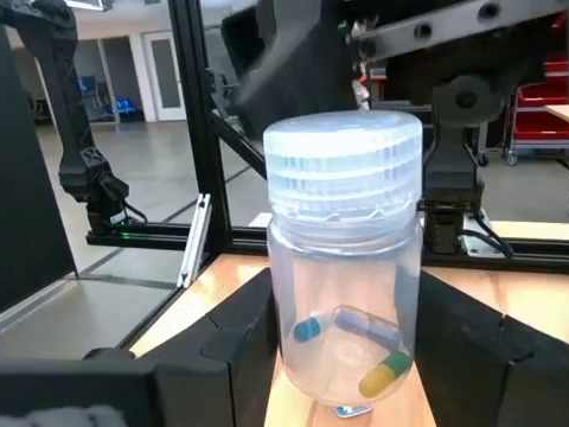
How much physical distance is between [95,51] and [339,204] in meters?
5.339

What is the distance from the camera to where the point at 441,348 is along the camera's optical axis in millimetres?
77

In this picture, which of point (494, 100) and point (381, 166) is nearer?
point (381, 166)

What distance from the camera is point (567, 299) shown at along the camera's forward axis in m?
0.454

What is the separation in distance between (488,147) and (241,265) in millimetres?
3864

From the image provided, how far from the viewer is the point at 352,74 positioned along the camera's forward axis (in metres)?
0.138

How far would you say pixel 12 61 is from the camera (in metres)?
1.960

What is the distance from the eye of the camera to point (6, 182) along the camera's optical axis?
194.3 centimetres

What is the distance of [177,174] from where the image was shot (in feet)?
12.801

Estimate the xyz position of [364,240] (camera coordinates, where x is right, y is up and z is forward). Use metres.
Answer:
(0.016, -0.005, 0.076)

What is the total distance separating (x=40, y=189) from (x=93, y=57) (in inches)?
121.72

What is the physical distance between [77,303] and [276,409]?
211.7 centimetres

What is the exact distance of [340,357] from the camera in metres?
0.084

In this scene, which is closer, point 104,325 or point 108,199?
point 108,199

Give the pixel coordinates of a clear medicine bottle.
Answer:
(344, 273)

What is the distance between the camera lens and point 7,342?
184.7cm

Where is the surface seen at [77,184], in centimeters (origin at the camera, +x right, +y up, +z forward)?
(-36.3, 5.1, 68.7)
